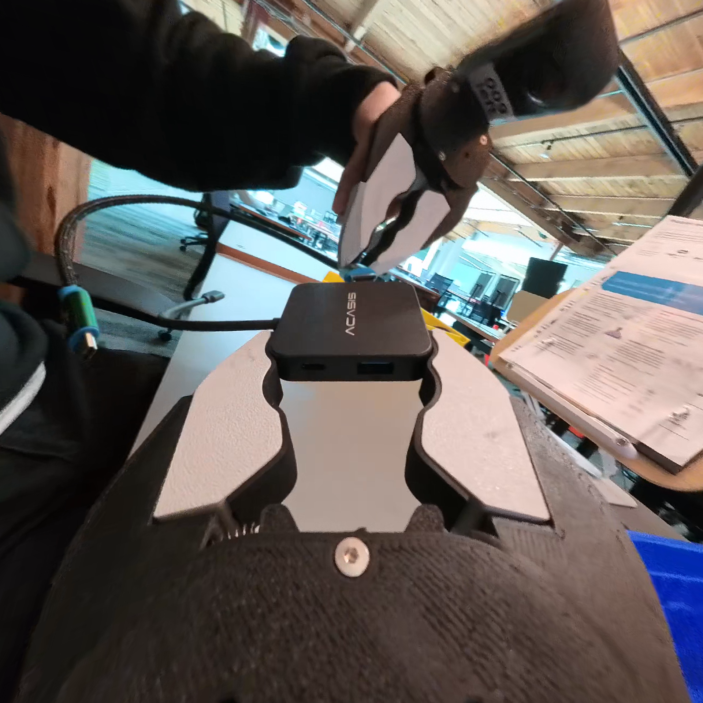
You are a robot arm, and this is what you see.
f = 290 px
How far does the camera sit from the spot at (689, 9) (mm)? Leave out the unit.
2243
How far away does the spot at (138, 568) sit from the point where this was shot (mm)? Leave out the unit.
52
In this picture, how far from the camera is the spot at (179, 415) (mm)? Leave out the unit.
82
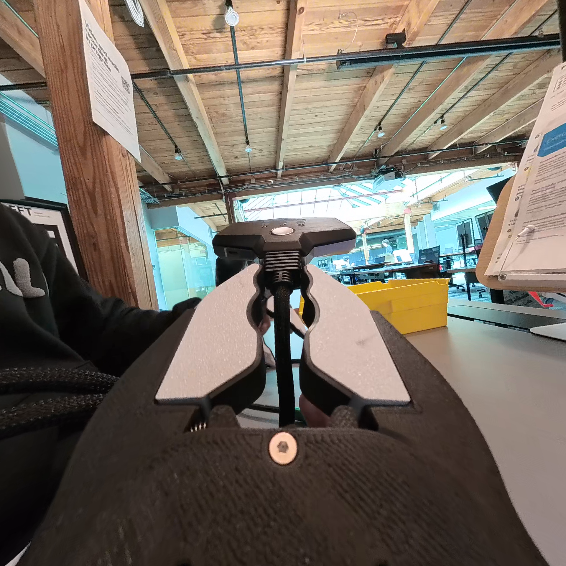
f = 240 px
How far does the camera sit from the spot at (425, 402) (mm)? Leave out the unit.
62
How far away does the spot at (513, 10) sit from the point where this was shot (mm)? Leave out the unit.
2588
In this picture, how far from the camera is the spot at (493, 348) (mm)? Leave out the unit.
372
